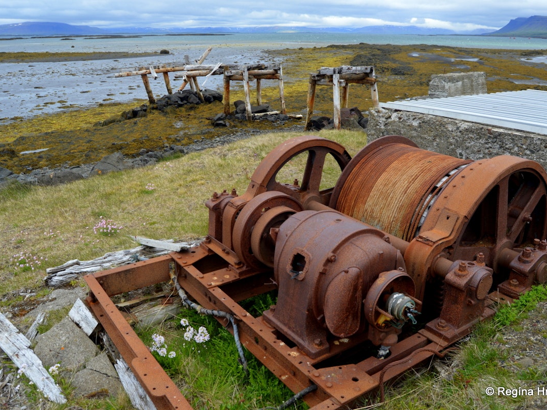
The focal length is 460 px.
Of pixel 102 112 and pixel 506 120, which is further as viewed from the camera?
pixel 102 112

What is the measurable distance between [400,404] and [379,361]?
0.31 metres

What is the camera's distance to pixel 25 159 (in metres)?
16.6

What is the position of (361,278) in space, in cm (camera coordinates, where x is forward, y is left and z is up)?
(311, -60, -50)

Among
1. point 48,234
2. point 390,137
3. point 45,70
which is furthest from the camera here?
point 45,70

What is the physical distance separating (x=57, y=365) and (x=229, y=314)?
5.07 ft

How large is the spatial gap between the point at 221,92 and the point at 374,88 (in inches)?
734

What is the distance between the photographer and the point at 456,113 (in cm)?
692

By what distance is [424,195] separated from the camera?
4320mm

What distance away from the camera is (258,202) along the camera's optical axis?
13.9 feet

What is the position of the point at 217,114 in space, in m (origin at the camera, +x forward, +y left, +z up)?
(21.69, 2.68, 4.30)

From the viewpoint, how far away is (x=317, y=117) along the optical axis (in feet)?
59.3

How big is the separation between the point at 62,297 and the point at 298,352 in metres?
3.18

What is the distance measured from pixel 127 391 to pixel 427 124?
5.85 m

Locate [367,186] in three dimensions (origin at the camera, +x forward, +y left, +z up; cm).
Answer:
(487, -100, 20)

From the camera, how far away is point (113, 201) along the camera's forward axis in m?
9.45

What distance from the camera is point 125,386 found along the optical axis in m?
3.70

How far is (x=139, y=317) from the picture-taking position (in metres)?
4.70

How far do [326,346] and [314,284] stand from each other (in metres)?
0.51

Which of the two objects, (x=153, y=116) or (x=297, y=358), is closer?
(x=297, y=358)

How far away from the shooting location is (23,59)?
74.6 m

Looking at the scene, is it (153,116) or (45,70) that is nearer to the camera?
(153,116)

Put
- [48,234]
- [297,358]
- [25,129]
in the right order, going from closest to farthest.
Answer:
1. [297,358]
2. [48,234]
3. [25,129]
